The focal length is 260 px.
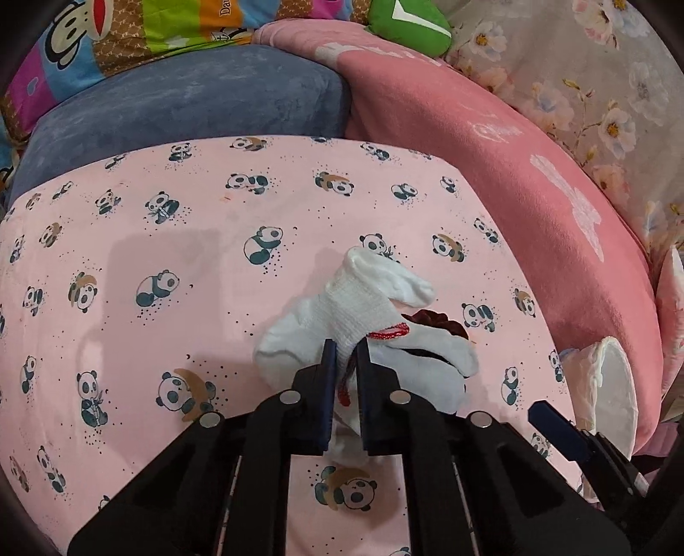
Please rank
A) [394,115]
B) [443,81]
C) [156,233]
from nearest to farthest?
[156,233] < [394,115] < [443,81]

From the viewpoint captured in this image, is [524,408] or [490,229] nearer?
[524,408]

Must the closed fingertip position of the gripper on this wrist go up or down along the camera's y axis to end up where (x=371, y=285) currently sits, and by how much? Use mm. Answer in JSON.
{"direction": "up", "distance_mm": 32}

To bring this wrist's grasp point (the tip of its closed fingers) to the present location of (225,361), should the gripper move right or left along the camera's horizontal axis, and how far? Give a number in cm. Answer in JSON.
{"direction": "left", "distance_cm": 6.6}

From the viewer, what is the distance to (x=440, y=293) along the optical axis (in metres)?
0.191

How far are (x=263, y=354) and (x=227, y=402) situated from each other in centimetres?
3.4

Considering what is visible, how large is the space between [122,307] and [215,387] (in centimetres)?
8.2

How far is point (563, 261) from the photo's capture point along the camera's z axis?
0.294m

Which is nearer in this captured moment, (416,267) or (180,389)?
(180,389)

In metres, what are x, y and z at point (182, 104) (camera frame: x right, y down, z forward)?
(-0.249, -0.265, 0.271)

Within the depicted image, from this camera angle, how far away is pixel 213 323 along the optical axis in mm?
135

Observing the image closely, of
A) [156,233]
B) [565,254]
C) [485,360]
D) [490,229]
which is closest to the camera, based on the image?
[156,233]

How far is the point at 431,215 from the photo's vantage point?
9.24 inches

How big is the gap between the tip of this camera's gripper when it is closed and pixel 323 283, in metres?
0.051

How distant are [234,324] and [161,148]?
209 mm

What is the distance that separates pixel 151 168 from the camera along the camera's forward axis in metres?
0.176

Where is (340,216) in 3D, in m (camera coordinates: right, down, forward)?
(-0.006, -0.050, 0.200)

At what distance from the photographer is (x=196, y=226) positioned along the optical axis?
0.526 ft

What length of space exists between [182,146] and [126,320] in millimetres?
181

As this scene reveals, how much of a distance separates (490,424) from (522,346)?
6.62 inches

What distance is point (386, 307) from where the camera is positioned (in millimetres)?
136

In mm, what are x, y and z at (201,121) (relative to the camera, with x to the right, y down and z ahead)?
(-223, -242, 300)

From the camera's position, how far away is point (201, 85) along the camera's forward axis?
30.2 centimetres

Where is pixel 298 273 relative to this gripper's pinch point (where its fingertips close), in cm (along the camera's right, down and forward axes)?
(-3.1, -3.9, 3.5)

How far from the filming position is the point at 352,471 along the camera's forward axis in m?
0.116

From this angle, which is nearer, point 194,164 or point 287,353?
point 287,353

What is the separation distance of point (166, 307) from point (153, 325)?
1.4cm
